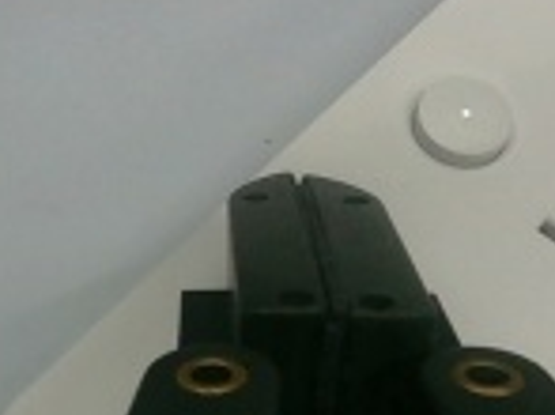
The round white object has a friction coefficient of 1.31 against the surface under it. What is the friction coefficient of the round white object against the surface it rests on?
Its friction coefficient is 1.31.

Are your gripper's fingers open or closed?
Closed, or very nearly so

Is the round white button at (x=462, y=118) more remote from the camera than the point at (x=409, y=265)? Answer yes or no.
yes

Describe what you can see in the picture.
A black two-fingered gripper reaches over a pale surface, with a round white object to its right and part of a small grey item at the right edge.

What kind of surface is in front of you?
It is a plain, pale, off-white surface.

